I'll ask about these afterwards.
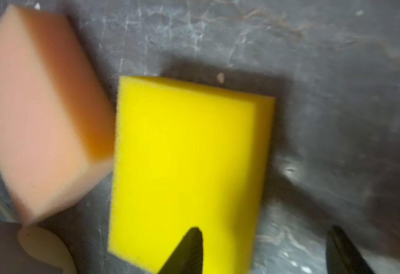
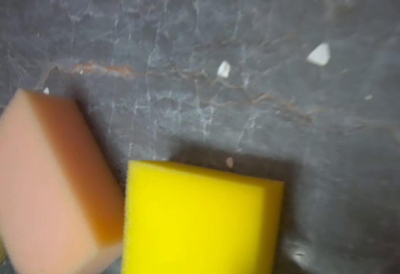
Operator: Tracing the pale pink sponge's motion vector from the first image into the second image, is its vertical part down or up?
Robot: down
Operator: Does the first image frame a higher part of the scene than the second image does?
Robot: no
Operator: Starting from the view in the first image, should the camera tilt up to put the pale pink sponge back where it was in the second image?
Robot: yes
